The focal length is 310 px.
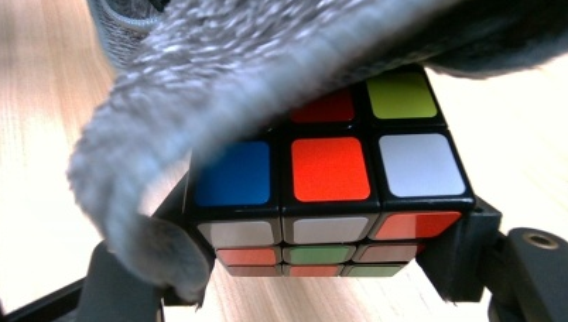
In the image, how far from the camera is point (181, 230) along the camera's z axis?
0.219ft

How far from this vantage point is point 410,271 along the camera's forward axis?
0.16 metres

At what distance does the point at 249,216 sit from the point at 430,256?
0.05 metres

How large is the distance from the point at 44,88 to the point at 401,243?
25.5 cm

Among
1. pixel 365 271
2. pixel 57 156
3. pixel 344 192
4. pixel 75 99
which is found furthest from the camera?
pixel 75 99

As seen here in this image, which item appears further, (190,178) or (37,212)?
(37,212)

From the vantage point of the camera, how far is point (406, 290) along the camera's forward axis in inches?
6.13

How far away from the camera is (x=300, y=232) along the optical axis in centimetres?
6.9

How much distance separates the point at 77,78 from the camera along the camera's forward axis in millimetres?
222

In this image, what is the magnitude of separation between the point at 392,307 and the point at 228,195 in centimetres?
12.7

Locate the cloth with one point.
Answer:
[219,67]

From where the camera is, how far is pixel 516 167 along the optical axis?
192mm

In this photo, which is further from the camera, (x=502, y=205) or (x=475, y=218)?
(x=502, y=205)

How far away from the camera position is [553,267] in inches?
2.26

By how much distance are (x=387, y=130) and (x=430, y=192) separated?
0.055ft

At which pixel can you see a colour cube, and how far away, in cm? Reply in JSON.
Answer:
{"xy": [332, 173], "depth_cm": 6.6}

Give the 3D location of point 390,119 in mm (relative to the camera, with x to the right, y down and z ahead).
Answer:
(25, -10, 72)

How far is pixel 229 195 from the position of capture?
0.06 meters

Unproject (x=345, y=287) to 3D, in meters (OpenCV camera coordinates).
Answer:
(0.031, 0.064, 0.156)
